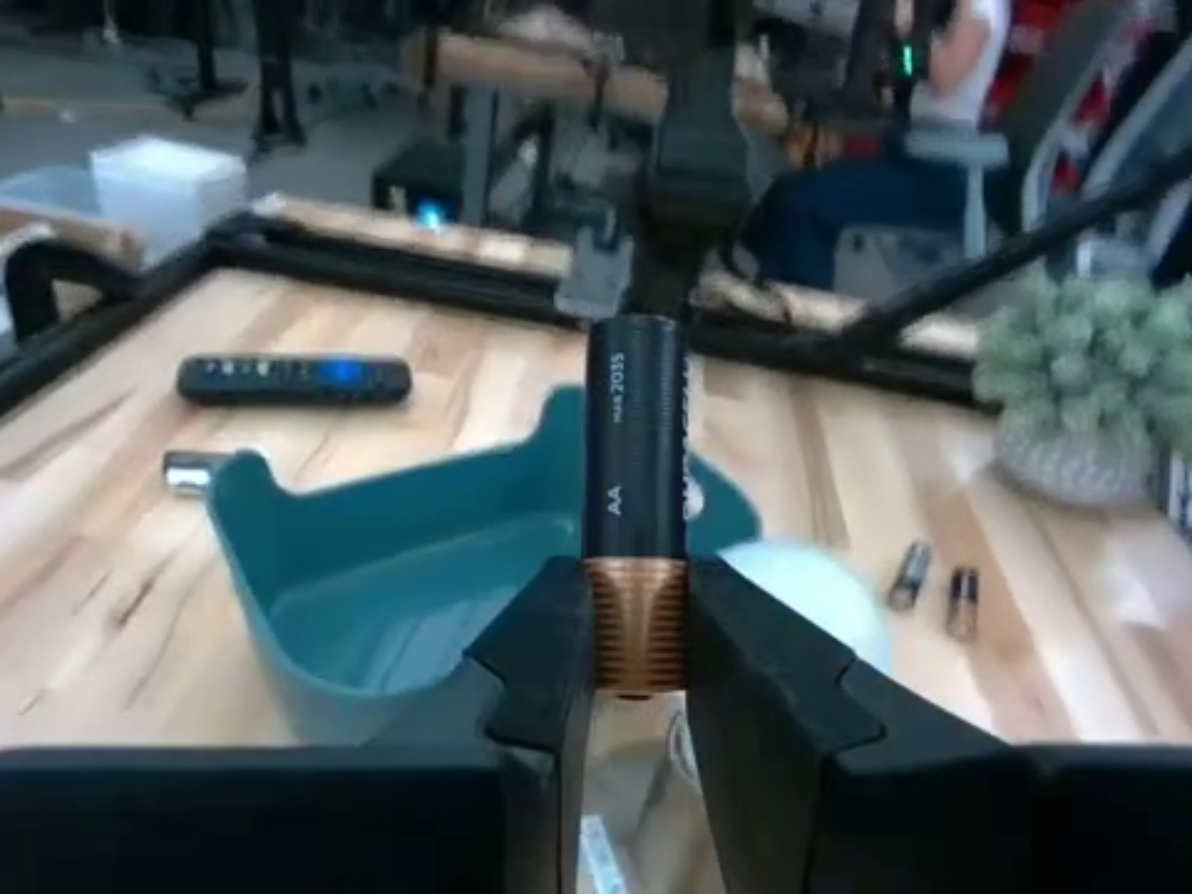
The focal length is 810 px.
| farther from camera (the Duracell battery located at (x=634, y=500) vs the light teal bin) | The light teal bin |
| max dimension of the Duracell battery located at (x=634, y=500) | 5 centimetres |
